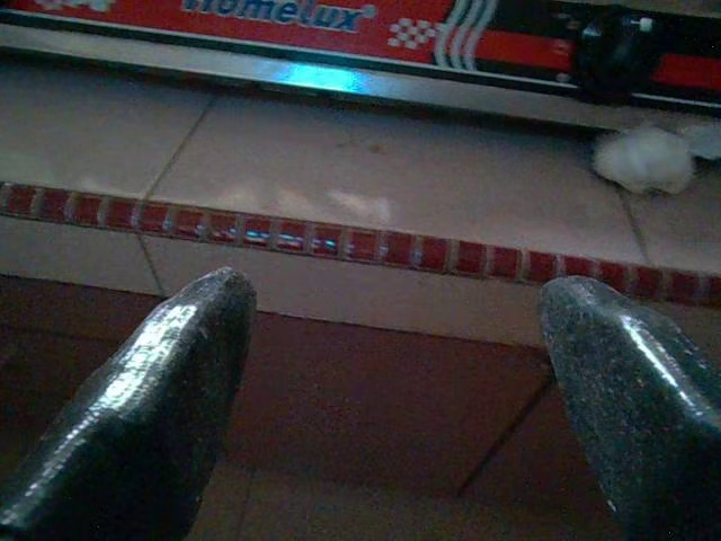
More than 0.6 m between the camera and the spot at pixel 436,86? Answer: No.
